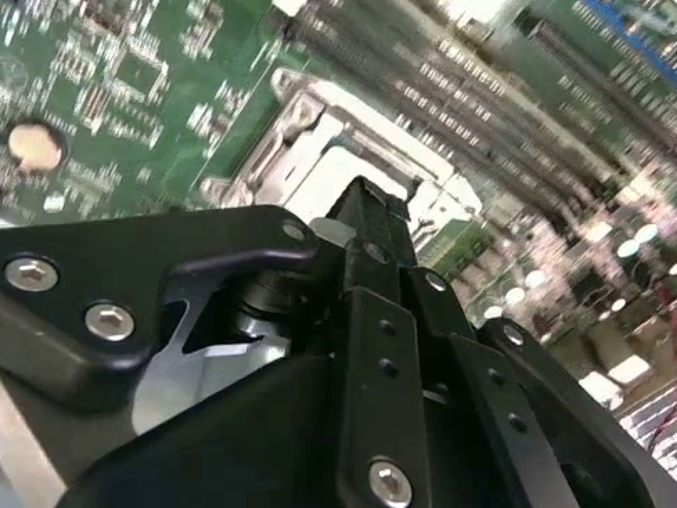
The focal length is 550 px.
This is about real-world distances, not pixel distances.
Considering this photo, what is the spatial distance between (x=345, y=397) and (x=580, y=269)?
0.697 ft

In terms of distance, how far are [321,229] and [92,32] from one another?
12.7 centimetres

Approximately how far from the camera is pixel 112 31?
18.3cm

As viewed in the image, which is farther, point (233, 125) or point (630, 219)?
point (630, 219)

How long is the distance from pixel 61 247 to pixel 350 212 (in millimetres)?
87

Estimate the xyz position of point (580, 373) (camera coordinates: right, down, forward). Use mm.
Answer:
(115, 56, 260)

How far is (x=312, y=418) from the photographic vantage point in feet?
0.26

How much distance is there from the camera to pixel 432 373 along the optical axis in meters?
0.11

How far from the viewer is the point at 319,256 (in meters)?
0.12

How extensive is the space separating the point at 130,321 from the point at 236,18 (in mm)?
151

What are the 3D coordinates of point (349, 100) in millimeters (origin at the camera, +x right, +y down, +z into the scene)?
(4, -58, 207)

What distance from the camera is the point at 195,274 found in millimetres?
92

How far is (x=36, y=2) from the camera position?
0.620 ft

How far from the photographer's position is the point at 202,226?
0.10 m

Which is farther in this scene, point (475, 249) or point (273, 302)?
point (475, 249)

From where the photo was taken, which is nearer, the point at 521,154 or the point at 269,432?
the point at 269,432

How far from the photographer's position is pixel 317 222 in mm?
139

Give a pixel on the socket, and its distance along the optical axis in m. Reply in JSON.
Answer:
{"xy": [306, 134], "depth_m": 0.210}
